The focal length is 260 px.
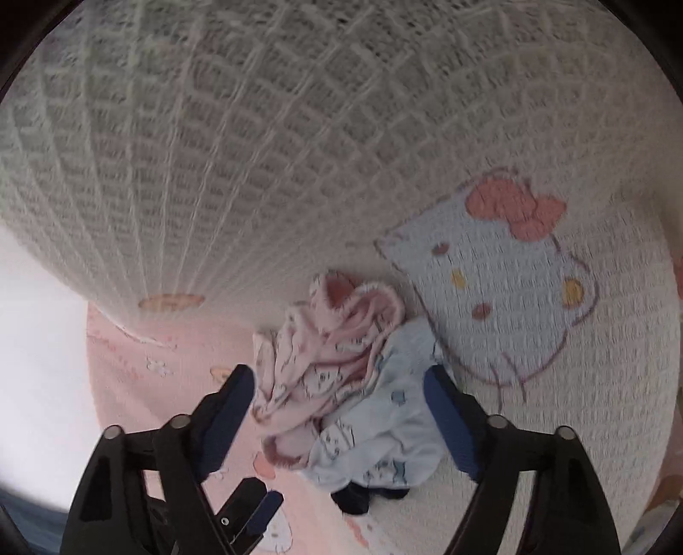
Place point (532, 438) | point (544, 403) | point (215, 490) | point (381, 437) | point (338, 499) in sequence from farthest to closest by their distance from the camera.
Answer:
1. point (215, 490)
2. point (338, 499)
3. point (381, 437)
4. point (544, 403)
5. point (532, 438)

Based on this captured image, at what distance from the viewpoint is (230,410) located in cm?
8.3

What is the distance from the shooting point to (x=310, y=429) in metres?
0.185

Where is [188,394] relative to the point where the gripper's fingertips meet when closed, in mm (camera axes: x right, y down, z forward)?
(-315, 170, 314)

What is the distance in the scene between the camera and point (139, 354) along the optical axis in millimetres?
412

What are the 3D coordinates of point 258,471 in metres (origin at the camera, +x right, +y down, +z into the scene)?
(-0.179, 0.384, 0.450)

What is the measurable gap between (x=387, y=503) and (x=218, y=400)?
0.224 m

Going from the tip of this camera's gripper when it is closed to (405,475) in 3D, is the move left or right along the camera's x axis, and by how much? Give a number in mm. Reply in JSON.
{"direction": "right", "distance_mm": 41}

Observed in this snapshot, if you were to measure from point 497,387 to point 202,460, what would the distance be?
0.493 feet

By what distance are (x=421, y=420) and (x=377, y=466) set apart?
5.1 centimetres

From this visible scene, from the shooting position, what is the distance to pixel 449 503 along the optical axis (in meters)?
0.144

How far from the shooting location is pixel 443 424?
86 mm

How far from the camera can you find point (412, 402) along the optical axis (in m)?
0.139

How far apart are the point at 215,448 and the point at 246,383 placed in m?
0.033

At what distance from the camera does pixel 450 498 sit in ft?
0.476

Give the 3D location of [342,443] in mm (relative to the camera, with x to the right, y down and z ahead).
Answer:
(1, 104, 161)

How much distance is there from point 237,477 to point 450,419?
1.869 ft

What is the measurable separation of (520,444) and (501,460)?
0.010m

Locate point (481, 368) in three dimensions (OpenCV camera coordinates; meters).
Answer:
(0.083, 0.045, 0.135)

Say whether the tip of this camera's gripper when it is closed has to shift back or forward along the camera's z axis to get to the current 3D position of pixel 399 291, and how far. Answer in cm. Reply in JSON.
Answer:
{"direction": "forward", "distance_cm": 2.9}

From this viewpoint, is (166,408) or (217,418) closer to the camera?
(217,418)

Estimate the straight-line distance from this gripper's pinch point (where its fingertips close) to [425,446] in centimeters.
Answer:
7.6

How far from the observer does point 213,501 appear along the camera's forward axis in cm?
39.6

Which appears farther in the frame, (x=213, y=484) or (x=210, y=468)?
(x=213, y=484)

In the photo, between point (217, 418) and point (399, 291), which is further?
point (399, 291)

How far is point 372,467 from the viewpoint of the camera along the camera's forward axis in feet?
0.493

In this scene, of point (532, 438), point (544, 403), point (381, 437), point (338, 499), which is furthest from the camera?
point (338, 499)
